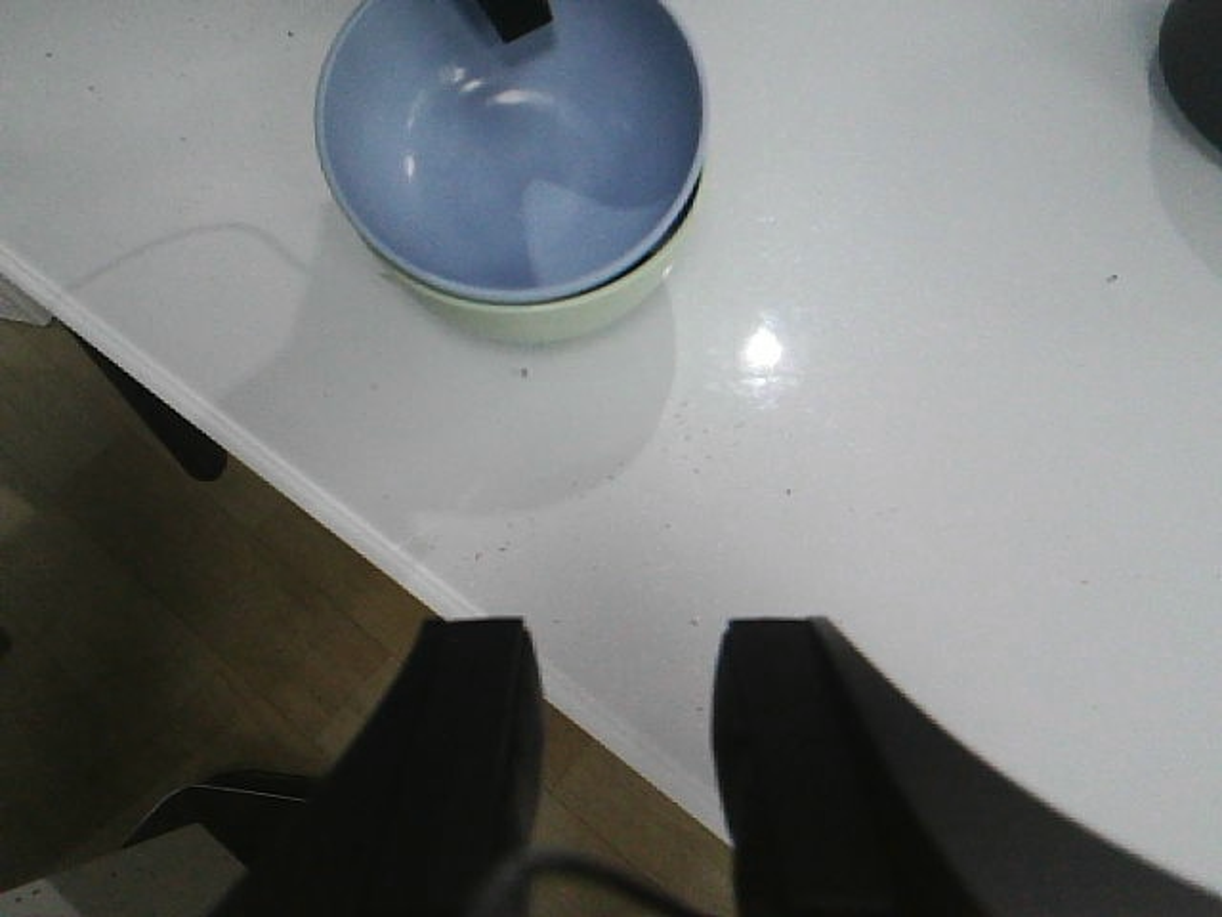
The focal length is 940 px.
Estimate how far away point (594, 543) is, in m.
0.344
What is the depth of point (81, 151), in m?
0.439
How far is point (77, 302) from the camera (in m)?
0.401
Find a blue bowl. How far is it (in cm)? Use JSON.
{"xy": [520, 170], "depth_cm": 39.1}
